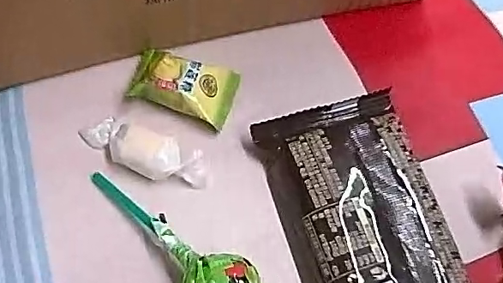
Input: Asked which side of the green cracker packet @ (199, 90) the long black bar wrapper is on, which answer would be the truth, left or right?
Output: right
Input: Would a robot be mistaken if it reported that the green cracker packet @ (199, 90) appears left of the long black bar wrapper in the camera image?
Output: no
